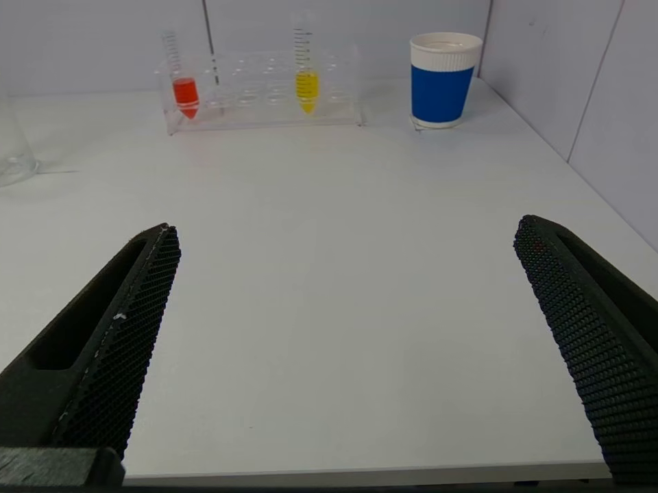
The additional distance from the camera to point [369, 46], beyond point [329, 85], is 0.101 metres.
